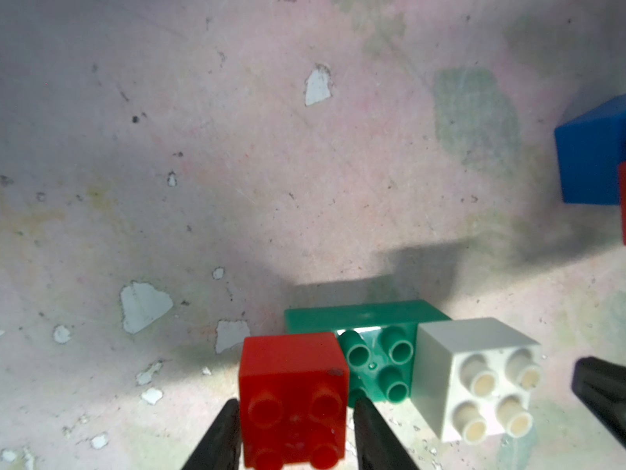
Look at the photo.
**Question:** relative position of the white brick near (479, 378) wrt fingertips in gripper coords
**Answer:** The displacement from the fingertips to the white brick near (479, 378) in the end-effector frame is 5.5 cm to the right, 2.0 cm up and 0.8 cm back.

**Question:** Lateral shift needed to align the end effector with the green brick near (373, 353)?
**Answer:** The side offset from the fingertips to the green brick near (373, 353) works out to 2.7 cm to the right.

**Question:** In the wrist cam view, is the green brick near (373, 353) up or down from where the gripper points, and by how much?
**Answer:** In the tool frame, the green brick near (373, 353)'s up/down displacement from the approach line is 1.4 cm up.

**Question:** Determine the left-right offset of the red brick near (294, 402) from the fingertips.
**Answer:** The left/right displacement of the red brick near (294, 402) relative to the tool tip is 0.1 cm to the left.

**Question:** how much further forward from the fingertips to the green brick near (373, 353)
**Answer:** Along where the gripper points, the separation between its tips and the green brick near (373, 353) is 0.7 cm.

